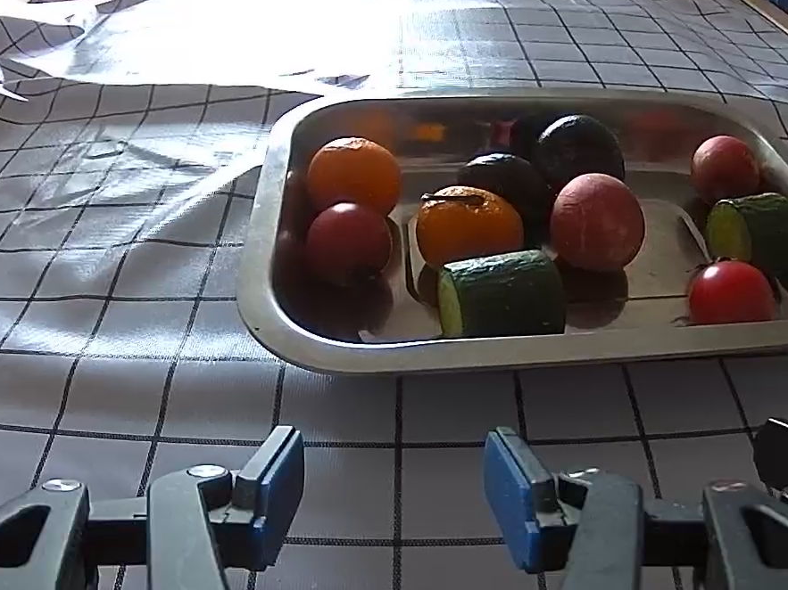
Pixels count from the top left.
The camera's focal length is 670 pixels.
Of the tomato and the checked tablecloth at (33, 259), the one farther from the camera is the checked tablecloth.
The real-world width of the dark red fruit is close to 33 millimetres.
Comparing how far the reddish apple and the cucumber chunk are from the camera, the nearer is the cucumber chunk.
